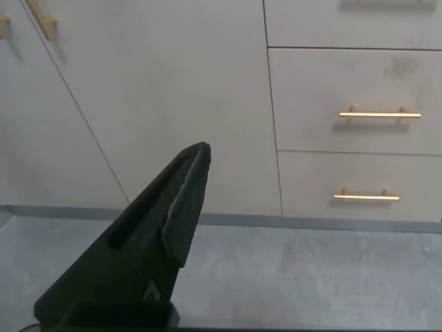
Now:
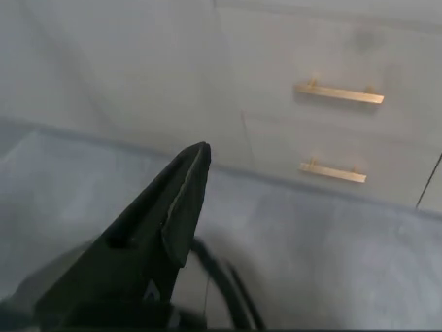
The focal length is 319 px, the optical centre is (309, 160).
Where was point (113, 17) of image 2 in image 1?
[165, 70]
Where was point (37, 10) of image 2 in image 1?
[82, 73]
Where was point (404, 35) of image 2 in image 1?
[435, 57]
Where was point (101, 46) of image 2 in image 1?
[143, 101]
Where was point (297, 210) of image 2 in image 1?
[331, 246]
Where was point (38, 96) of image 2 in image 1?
[45, 170]
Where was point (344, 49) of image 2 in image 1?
[384, 75]
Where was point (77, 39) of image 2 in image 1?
[117, 97]
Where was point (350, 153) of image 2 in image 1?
[381, 176]
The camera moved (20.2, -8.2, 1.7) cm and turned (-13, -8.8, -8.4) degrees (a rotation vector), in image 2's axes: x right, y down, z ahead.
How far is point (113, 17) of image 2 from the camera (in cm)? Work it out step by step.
Same point in image 1: (165, 70)
Lens distortion: small
Corrected for the turn = (165, 70) rotated by (13, 8.8, 8.4) degrees = (230, -26)
Parallax in x = 230 - 113 = 117 px
Pixels from centre = 230 - 309 = -79 px
Depth = (focal length × move right - pixels from centre × move ahead) / parallax = (319 × 20.2 - (-79) × 1.7) / 117 = (6443.8 - (-134.3)) / 117 = 6578.1 / 117 = 56.2 cm
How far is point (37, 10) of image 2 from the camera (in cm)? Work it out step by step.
Same point in image 1: (82, 73)
Lens distortion: small
Corrected for the turn = (82, 73) rotated by (13, 8.8, 8.4) degrees = (151, -29)
Parallax in x = 151 - 37 = 114 px
Pixels from centre = 151 - 309 = -158 px
Depth = (focal length × move right - pixels from centre × move ahead) / parallax = (319 × 20.2 - (-158) × 1.7) / 114 = (6443.8 - (-268.6)) / 114 = 6712.4 / 114 = 58.9 cm
